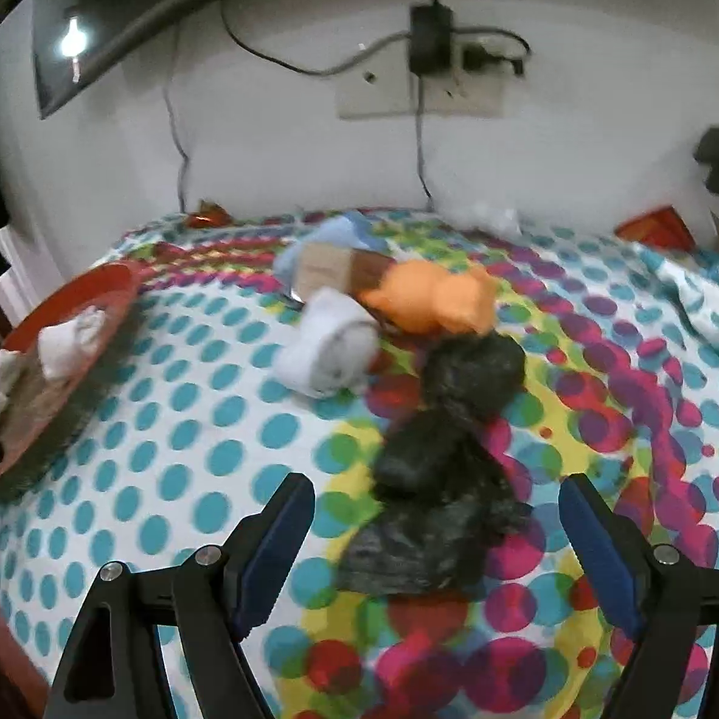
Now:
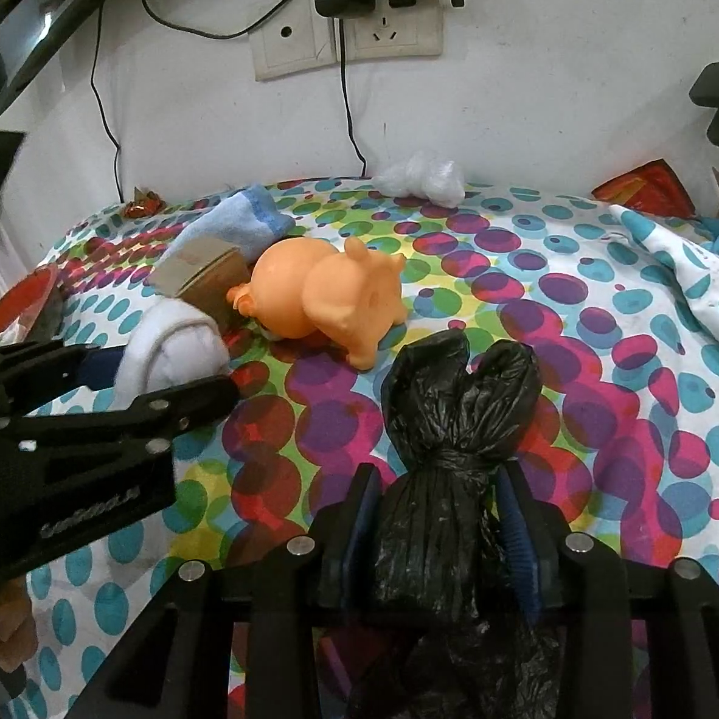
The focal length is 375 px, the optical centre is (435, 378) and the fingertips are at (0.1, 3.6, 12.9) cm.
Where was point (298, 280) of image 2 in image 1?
[430, 291]
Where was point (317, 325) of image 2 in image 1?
[444, 324]
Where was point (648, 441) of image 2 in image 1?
[663, 401]
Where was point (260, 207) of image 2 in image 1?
[361, 231]
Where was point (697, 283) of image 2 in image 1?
[694, 302]
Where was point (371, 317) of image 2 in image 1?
[482, 321]
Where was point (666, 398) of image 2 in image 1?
[674, 375]
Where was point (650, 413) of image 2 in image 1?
[665, 382]
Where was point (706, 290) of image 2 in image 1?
[701, 307]
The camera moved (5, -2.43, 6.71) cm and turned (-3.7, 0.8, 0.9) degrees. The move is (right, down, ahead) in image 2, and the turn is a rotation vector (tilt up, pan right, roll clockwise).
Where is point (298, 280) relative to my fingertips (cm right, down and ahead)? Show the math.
In image 1: (430, 291)
Lens distortion: too large to triangulate
Depth by eye ≈ 14.7 cm
Right of the camera ≈ -5.8 cm
Down from the camera ≈ -4.1 cm
Offset = (right, down, depth) - fingertips = (-5.8, -4.1, 14.7) - (0.1, 3.6, 12.9) = (-5.9, -7.7, 1.8) cm
If I closed now, would that point be between the fingertips? no
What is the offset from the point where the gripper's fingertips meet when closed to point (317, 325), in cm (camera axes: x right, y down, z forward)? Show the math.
In image 1: (444, 324)
Lens distortion: small
With the camera's turn undone = (444, 324) rotated by (3.7, -0.8, -0.9) degrees = (438, 299)
Parallax in x = 438 - 317 = 121 px
Pixels from centre = 438 - 435 = 3 px
Depth = (focal length × move right - pixels from centre × move ahead) / parallax = (375 × 5 - 3 × 6.71) / 121 = (1875 - 20.13) / 121 = 1854.87 / 121 = 15.3 cm
Right of the camera ≈ -5.1 cm
Down from the camera ≈ -2.2 cm
Offset = (right, down, depth) - fingertips = (-5.1, -2.2, 15.3) - (0.1, 3.6, 12.9) = (-5.2, -5.8, 2.4) cm
If I closed now, would that point be between the fingertips? no
